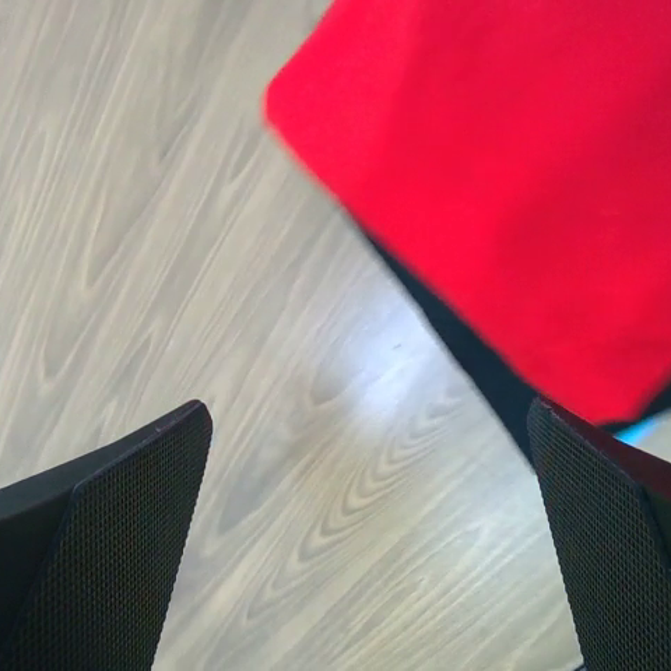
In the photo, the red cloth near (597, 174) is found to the right of the gripper.
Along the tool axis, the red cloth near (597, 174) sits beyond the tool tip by 14.7 cm.
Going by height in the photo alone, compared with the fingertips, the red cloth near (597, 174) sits higher.
